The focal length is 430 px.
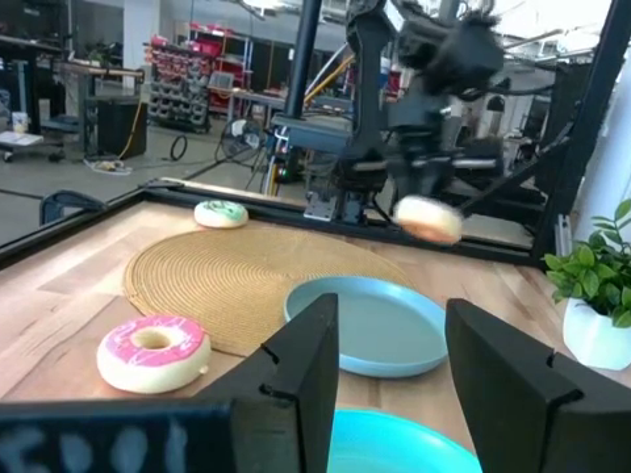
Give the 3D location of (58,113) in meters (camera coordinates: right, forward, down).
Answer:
(-2.179, 3.862, -1.049)

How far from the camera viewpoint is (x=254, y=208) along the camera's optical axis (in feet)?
2.558

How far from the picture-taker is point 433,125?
0.460m

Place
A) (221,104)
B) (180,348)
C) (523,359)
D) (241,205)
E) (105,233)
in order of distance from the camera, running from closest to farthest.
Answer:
(523,359) → (180,348) → (105,233) → (241,205) → (221,104)

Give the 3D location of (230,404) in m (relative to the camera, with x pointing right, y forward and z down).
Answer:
(-0.007, 0.037, 0.014)

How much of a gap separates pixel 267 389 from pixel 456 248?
0.747 meters

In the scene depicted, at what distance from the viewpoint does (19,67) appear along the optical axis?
3399mm

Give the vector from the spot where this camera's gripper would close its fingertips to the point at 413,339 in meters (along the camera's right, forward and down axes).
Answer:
(0.085, 0.343, 0.091)

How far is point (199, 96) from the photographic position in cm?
441.4

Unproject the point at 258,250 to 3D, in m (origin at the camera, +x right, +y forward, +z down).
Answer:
(-0.082, 0.639, 0.020)

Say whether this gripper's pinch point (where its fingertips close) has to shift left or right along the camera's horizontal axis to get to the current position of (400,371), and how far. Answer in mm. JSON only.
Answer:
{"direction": "right", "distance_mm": 56}

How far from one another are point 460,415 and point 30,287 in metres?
0.448

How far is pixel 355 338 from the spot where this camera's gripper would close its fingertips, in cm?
34.3

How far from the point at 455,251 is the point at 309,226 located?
0.270m

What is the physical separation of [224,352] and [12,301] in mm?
219

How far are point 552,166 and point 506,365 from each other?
75.8cm

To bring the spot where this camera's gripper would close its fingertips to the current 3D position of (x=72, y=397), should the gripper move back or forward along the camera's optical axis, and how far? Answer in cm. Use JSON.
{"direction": "forward", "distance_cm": 23.5}

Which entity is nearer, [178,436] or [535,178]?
[178,436]

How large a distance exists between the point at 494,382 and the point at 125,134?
4.159m

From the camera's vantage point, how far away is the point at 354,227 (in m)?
0.756

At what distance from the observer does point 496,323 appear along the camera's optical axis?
3.34 inches

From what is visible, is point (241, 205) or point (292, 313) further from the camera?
point (241, 205)

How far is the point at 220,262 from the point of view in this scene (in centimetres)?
58.2

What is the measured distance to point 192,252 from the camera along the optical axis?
0.598 meters

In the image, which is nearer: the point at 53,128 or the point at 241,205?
the point at 241,205

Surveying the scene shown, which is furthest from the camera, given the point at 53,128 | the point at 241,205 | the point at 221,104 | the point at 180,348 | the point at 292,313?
the point at 221,104

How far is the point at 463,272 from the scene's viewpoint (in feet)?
2.203
